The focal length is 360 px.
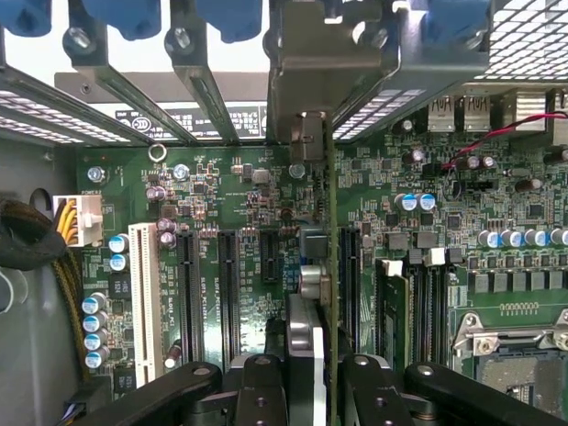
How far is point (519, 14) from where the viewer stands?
9.6 cm

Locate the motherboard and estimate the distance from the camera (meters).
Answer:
(249,196), 0.184 meters

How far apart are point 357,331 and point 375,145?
0.096m

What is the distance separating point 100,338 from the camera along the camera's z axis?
0.176m

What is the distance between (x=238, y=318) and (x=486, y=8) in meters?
0.162

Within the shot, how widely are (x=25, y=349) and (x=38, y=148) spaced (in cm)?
8.7

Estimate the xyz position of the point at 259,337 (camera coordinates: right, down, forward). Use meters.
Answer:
(-0.013, 0.065, 0.187)

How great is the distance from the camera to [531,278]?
192 mm

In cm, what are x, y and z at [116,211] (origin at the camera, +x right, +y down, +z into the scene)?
(-8.4, -0.1, 18.0)

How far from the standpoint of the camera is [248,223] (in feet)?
0.606

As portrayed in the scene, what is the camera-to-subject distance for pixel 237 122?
17.7cm

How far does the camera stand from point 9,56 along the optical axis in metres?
0.074

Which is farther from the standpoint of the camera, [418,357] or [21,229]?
[418,357]

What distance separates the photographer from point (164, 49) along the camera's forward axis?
74 mm

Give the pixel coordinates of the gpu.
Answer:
(328,297)

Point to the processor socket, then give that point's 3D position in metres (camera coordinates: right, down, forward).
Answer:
(518, 340), at (0.128, 0.069, 0.193)

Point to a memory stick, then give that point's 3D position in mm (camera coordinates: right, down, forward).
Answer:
[394, 307], at (53, 45, 172)

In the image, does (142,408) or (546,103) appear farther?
(546,103)

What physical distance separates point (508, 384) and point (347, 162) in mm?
150

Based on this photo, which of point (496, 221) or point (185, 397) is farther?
point (496, 221)

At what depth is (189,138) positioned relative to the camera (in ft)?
0.548
